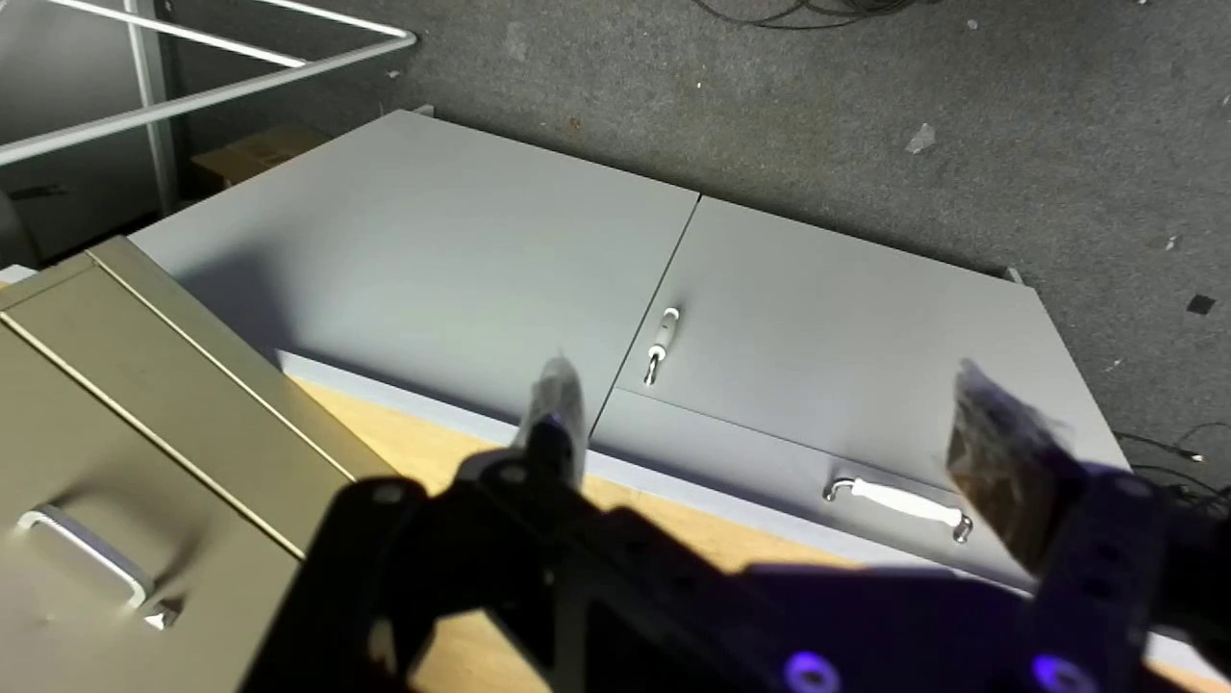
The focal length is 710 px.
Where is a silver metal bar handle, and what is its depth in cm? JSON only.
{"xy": [44, 513], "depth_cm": 46.2}
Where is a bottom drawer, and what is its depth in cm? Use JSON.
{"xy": [690, 446], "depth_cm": 63.1}
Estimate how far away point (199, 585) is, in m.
0.507
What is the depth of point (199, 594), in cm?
50.4
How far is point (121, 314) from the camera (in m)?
0.575
